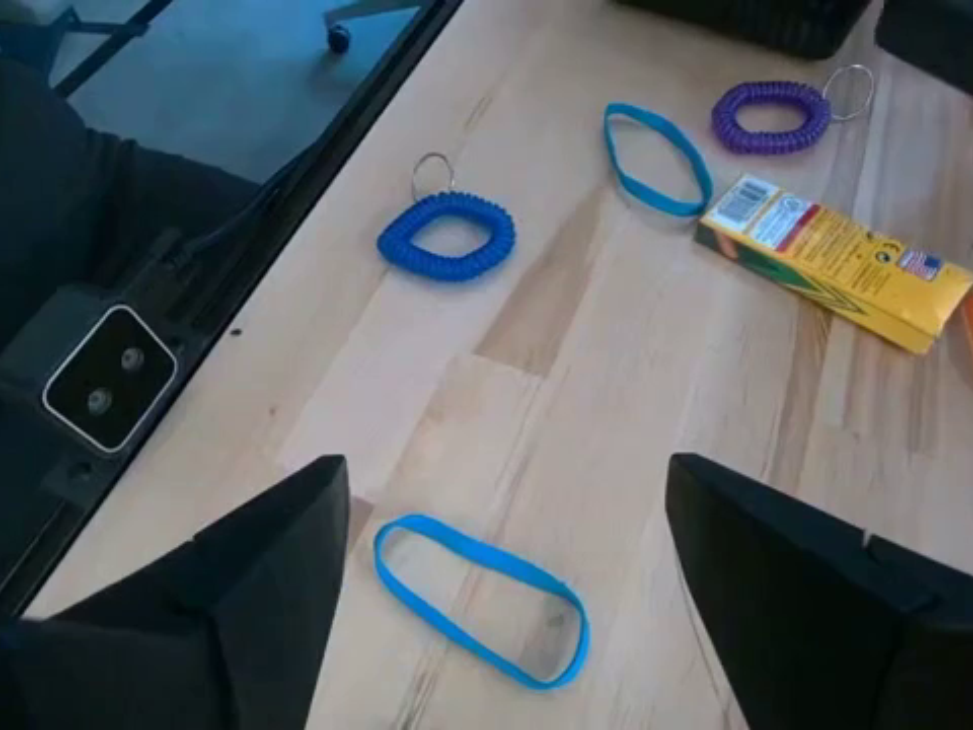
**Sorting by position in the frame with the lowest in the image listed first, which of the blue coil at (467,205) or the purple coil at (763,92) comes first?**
The blue coil

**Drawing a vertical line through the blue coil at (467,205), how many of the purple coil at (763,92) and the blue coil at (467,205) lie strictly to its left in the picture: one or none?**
None

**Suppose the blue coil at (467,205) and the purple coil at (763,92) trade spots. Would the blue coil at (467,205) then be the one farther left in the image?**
No

